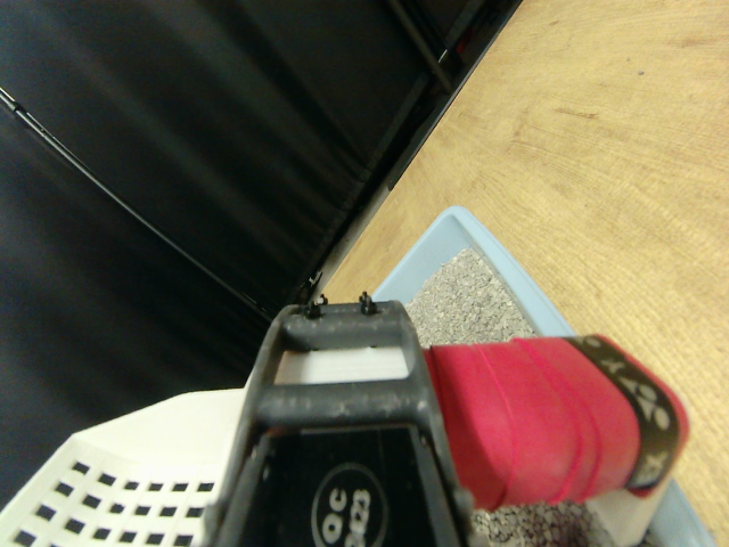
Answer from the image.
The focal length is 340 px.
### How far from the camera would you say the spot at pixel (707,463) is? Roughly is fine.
Around 10 cm

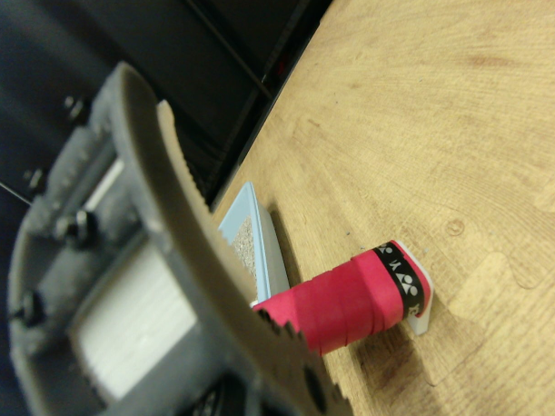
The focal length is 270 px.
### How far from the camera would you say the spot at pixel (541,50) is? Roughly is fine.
Around 15 cm

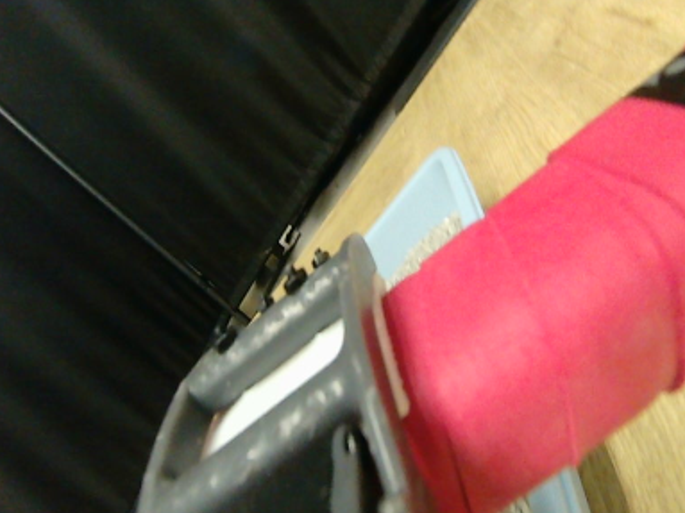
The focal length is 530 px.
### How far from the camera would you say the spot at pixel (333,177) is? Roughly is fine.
Around 72 cm

